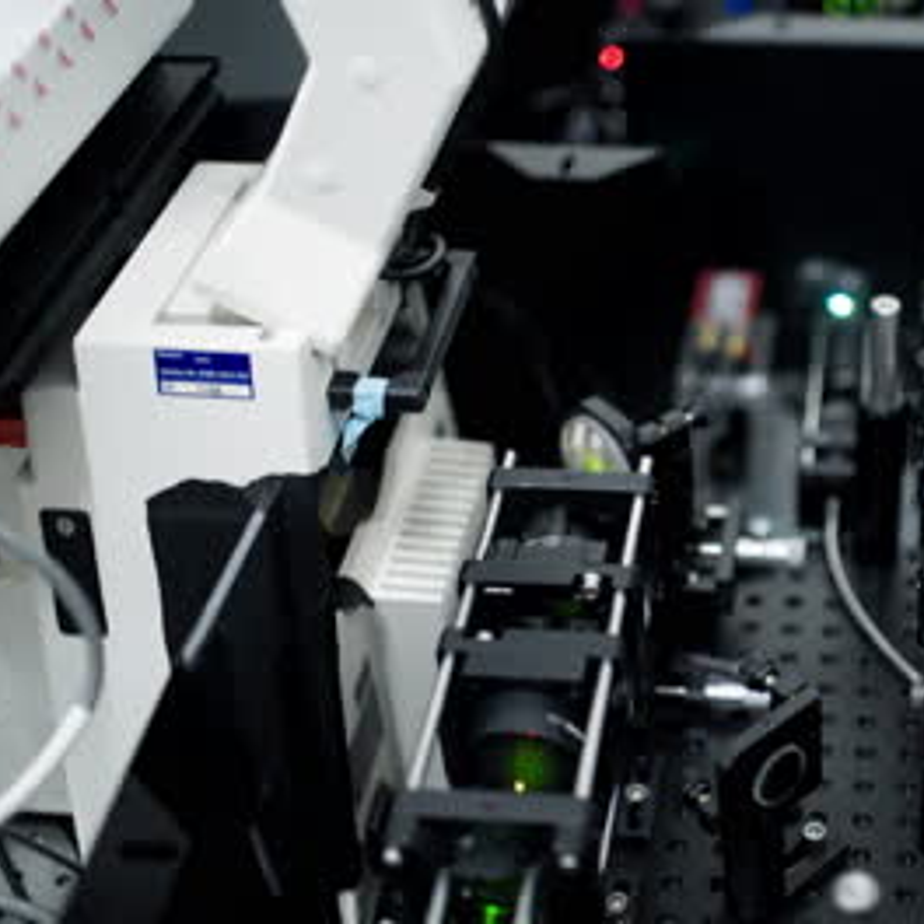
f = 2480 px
At full length, the blue label sticker measures close to 38 mm.
The span of the black metal bracket seen at (x=432, y=348) from edge to edge is 35 mm.
The camera is separated from the blue label sticker by 940 mm.
